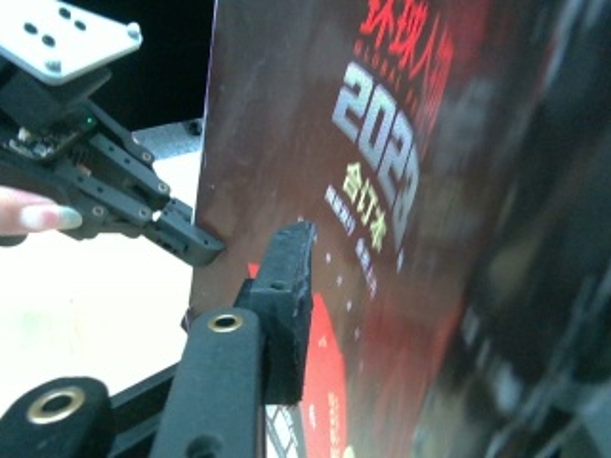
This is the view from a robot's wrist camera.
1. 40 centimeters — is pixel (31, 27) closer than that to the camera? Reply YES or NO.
YES
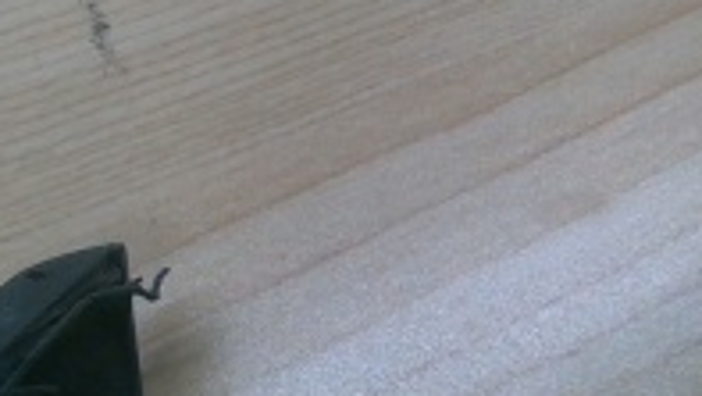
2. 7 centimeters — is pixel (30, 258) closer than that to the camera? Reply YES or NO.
NO
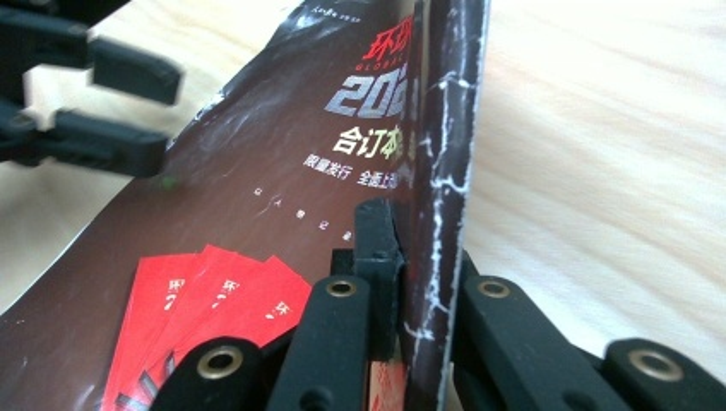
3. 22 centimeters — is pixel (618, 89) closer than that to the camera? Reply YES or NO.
YES
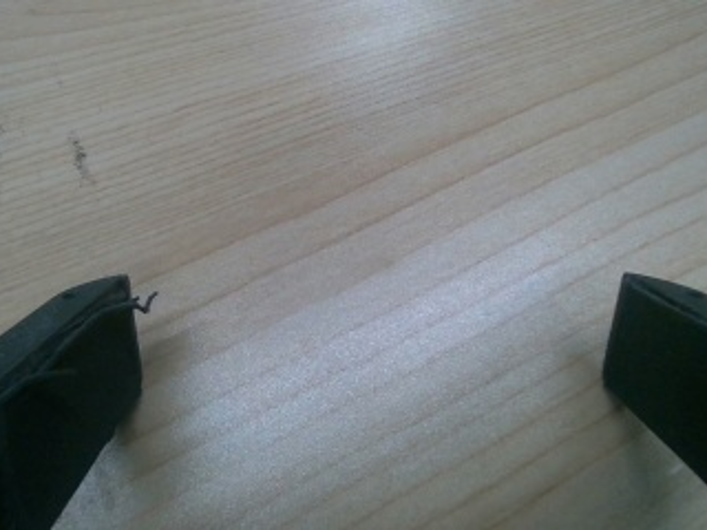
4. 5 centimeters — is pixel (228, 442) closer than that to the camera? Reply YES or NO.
NO
